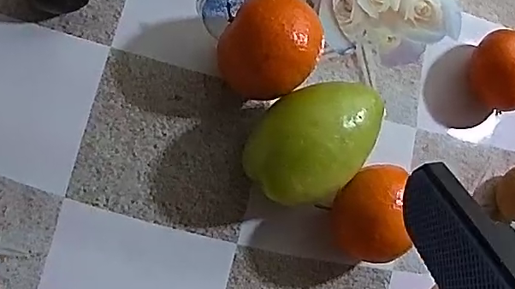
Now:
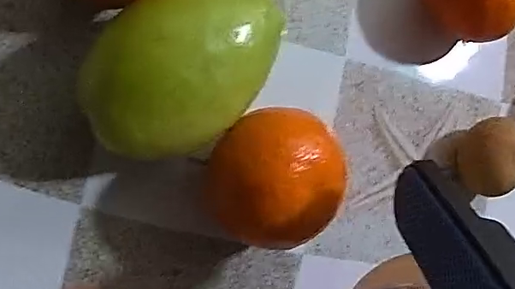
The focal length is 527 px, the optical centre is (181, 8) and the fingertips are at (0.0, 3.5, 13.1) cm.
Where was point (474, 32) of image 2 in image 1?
[507, 104]
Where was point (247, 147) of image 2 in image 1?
[365, 192]
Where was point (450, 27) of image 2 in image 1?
[489, 102]
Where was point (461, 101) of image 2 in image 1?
[497, 155]
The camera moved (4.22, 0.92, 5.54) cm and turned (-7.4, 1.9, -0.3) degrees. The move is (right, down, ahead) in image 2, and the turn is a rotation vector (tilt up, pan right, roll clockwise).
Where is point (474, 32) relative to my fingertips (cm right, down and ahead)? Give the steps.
Match in image 1: (507, 104)
Lens distortion: too large to triangulate
Depth ~ 14.5 cm
Right of the camera ~ 9.1 cm
Down from the camera ~ 0.7 cm
From the fingertips = (right, down, depth) - fingertips = (9.1, 0.7, 14.5) - (0.0, 3.5, 13.1) = (9.1, -2.8, 1.4) cm
Between the fingers? no
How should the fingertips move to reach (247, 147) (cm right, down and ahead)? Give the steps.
Match in image 1: (365, 192)
Lens distortion: too large to triangulate
Depth ~ 11.9 cm
Right of the camera = (x - centre x) * depth / focal length = (247 - 181) * 11.9 / 527 = 1.5 cm
Down from the camera = (y - centre y) * depth / focal length = (147 - 8) * 11.9 / 527 = 3.1 cm
From the fingertips = (right, down, depth) - fingertips = (1.5, 3.1, 11.9) - (0.0, 3.5, 13.1) = (1.5, -0.4, -1.2) cm
Between the fingers? yes
